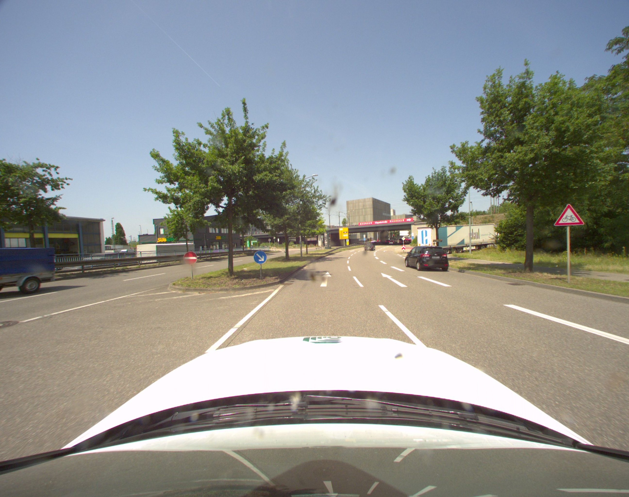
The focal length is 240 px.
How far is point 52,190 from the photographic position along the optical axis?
1306cm

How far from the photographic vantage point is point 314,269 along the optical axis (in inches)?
638

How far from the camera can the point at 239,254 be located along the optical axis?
35654mm

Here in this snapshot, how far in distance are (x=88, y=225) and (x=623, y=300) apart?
4391 centimetres

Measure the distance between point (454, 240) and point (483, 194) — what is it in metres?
22.6

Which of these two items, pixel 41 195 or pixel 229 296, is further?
pixel 41 195

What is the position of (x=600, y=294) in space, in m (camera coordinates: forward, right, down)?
(6.77, 8.11, 1.36)

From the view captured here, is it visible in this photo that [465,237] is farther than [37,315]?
Yes

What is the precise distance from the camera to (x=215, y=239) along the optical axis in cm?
4747

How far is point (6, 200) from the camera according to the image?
35.8ft

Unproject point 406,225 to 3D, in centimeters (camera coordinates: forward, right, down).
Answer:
(7143, 2660, -648)

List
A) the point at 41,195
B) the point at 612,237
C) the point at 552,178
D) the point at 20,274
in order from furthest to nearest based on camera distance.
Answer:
1. the point at 612,237
2. the point at 41,195
3. the point at 552,178
4. the point at 20,274

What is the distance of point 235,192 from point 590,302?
42.8 feet

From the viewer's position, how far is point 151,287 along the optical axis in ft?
32.4

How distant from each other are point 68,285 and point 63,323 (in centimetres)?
696

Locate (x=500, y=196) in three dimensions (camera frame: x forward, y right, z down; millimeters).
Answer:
(12278, 9463, -2585)

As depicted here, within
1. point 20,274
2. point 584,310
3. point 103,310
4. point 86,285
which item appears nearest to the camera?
point 584,310

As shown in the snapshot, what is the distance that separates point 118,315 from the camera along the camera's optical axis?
556 centimetres

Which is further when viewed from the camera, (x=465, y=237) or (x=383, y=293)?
(x=465, y=237)

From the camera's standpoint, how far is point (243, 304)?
21.2ft

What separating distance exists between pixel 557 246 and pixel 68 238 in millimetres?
48211

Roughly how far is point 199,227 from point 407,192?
70.4 feet

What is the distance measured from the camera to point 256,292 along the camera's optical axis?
8412 mm
